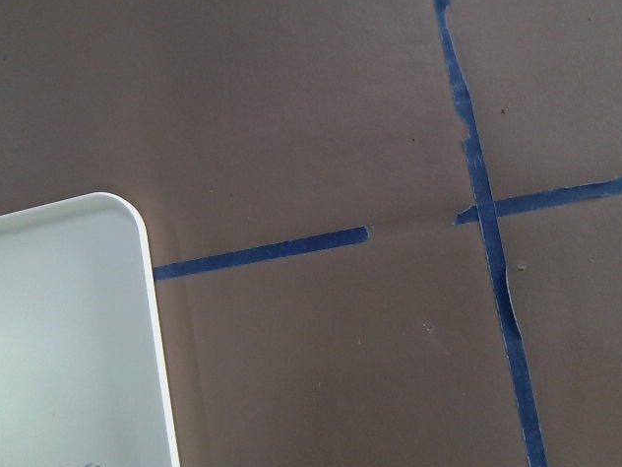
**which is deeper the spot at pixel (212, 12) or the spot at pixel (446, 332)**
spot at pixel (212, 12)

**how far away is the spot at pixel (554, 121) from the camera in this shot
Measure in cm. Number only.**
27

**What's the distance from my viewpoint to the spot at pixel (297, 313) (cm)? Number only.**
29

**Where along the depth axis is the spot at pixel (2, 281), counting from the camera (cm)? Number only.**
34

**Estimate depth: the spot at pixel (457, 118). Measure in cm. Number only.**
28

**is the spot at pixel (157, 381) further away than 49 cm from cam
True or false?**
False.

